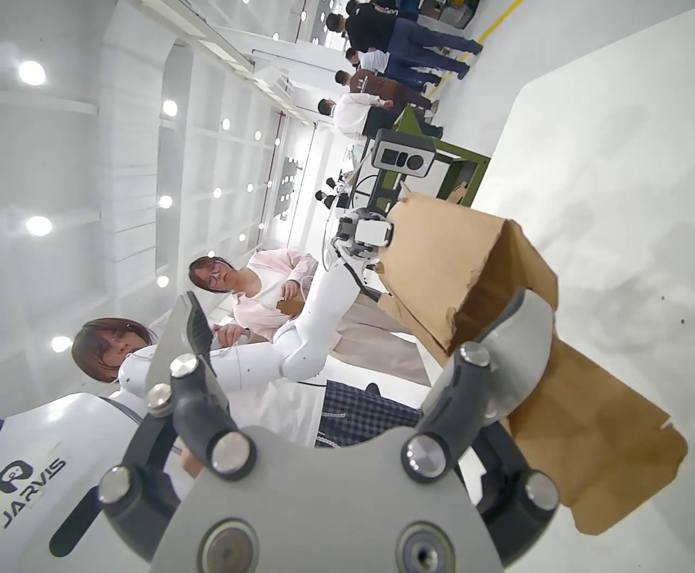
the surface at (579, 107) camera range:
31 centimeters
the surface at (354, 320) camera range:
120 centimeters
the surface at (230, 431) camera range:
6 centimeters
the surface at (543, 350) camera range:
8 centimeters
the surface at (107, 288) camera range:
385 centimeters
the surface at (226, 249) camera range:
614 centimeters
